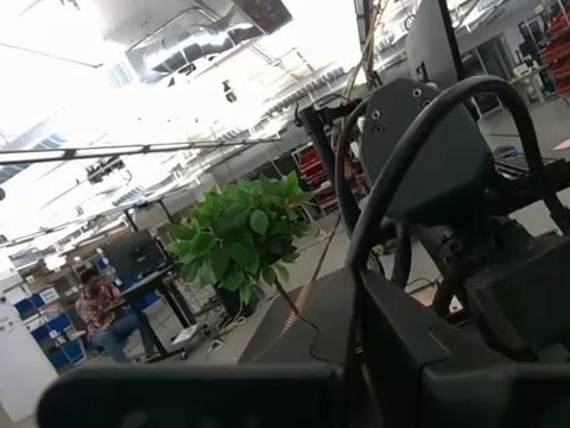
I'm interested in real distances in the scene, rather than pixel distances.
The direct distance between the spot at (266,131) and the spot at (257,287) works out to 4.83 meters.
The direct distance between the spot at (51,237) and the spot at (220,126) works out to 2.49 meters.
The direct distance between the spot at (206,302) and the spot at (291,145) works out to 2.35 meters.
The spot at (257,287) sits 0.58 meters from the camera.
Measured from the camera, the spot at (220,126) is 5.19 meters away.
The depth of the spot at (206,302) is 4.95 meters.
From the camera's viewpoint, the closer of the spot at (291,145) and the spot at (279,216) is the spot at (279,216).
